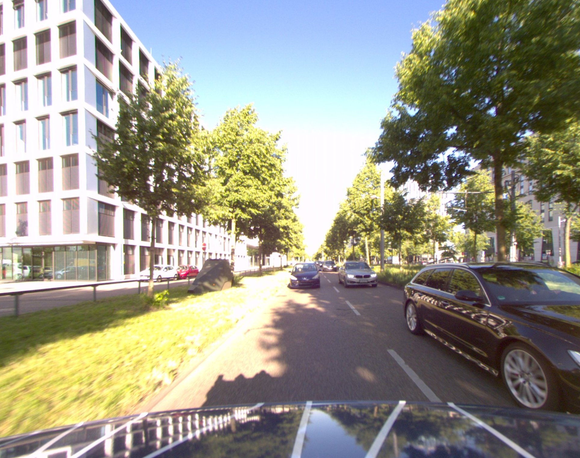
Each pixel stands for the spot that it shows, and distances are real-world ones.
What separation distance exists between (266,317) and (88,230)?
21.1 meters

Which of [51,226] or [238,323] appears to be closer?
[238,323]

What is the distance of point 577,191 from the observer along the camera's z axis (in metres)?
17.9

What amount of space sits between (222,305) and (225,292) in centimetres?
429

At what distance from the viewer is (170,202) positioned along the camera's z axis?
870 centimetres

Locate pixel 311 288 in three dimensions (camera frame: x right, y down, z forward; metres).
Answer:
(1.25, 3.30, 14.81)

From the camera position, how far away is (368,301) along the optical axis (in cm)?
1043

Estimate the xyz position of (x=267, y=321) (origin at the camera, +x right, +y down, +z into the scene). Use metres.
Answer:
(-0.62, 2.63, 7.57)

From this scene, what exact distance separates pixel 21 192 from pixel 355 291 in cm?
2917

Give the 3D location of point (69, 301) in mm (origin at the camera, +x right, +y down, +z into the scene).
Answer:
(-9495, 3180, 12369)

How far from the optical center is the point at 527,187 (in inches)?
2026

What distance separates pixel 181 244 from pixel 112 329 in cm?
3371

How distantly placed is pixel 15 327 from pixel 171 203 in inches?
185

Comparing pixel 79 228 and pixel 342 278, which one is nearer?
pixel 342 278

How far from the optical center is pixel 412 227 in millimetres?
16379

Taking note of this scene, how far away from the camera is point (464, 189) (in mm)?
27249

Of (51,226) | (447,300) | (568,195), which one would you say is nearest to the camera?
(447,300)

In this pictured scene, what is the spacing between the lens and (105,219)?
2521cm

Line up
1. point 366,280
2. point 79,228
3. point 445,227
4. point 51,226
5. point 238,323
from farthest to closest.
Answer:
point 445,227, point 51,226, point 79,228, point 366,280, point 238,323

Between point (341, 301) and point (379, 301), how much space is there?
1.49m

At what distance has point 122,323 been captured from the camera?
22.9 ft

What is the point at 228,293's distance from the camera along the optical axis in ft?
45.0

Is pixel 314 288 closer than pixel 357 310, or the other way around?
pixel 357 310
